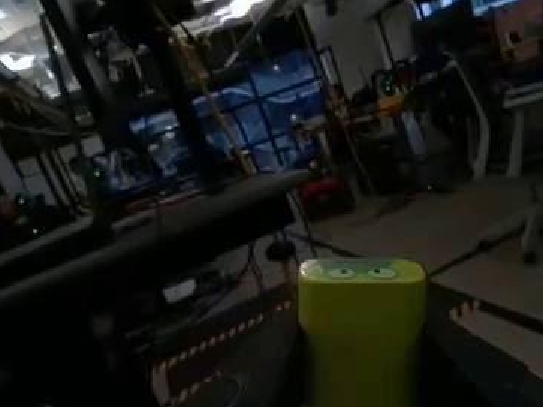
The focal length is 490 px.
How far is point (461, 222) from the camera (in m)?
3.26
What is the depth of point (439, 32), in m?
4.43
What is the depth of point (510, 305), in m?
2.08
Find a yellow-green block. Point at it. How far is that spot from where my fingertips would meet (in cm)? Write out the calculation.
Where the fingertips would meet: at (359, 328), depth: about 10.9 cm
Yellow-green block: at (359, 294), depth: about 9.1 cm
Forward = object depth - fingertip depth = 9.1 - 10.9 = -1.8 cm
Right of the fingertips: about -0.2 cm
Down from the fingertips: about -0.9 cm
Straight-line distance = sqrt(forward^2 + right^2 + down^2) = sqrt((-1.8)^2 + (-0.2)^2 + (-0.9)^2) = 2.0 cm
